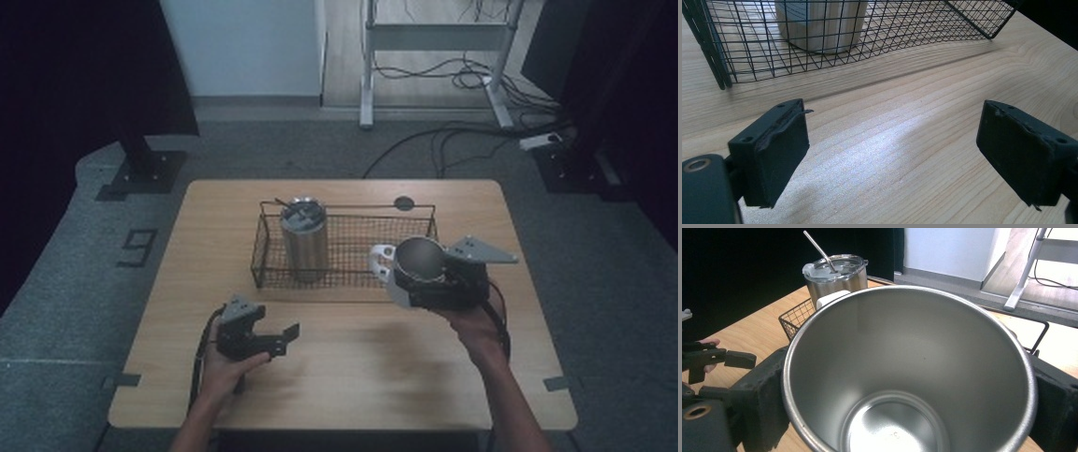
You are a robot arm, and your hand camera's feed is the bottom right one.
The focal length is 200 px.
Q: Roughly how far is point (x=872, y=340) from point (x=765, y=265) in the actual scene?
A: About 108.2 centimetres, straight-line.
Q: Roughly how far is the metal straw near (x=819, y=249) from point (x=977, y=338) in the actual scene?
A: About 26.2 centimetres, straight-line.
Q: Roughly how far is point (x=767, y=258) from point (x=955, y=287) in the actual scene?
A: About 148.0 centimetres, straight-line.
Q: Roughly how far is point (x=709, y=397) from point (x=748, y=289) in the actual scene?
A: About 89.4 centimetres, straight-line.
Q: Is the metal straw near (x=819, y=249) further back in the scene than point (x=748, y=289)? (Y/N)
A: N
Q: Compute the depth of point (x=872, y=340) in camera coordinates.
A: That's 10.3 centimetres.
